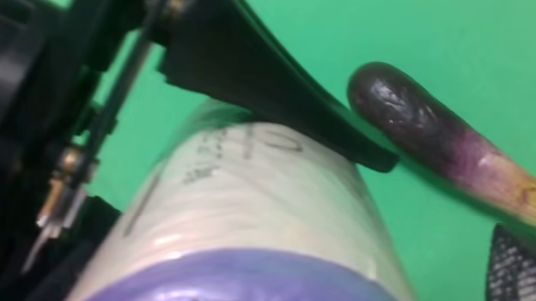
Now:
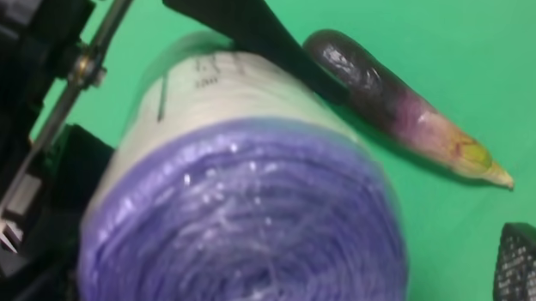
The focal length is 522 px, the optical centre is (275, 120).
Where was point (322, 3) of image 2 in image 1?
[371, 33]
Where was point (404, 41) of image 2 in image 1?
[461, 73]
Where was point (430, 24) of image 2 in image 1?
[491, 55]
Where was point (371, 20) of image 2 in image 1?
[424, 50]
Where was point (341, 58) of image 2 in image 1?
[391, 95]
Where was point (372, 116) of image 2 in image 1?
[426, 157]
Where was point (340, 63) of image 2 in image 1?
[390, 100]
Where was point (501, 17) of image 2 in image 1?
out of view
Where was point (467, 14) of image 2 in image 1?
[533, 43]
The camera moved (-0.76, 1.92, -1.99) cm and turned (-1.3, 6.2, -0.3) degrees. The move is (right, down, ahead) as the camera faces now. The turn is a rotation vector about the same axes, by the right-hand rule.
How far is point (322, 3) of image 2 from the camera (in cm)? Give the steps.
Same point in image 1: (371, 33)
Lens distortion: small
With the camera's turn undone = (371, 33) rotated by (1.3, -6.2, 0.3) degrees = (314, 22)
Disparity in y = 22 - 3 = 19 px
Pixels from centre = 22 - 120 = -98 px
Depth = (focal length * move down - pixels from centre * move ahead) / disparity = (522 * 1.92 - (-98) * (-1.99)) / 19 = (1002.24 - 195.02) / 19 = 807.22 / 19 = 42.5 cm
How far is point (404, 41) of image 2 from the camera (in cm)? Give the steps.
Same point in image 1: (461, 73)
Lens distortion: small
With the camera's turn undone = (461, 73) rotated by (1.3, -6.2, 0.3) degrees = (400, 64)
Disparity in y = 64 - 41 = 23 px
Pixels from centre = 64 - 120 = -56 px
Depth = (focal length * move down - pixels from centre * move ahead) / disparity = (522 * 1.92 - (-56) * (-1.99)) / 23 = (1002.24 - 111.44) / 23 = 890.8 / 23 = 38.7 cm
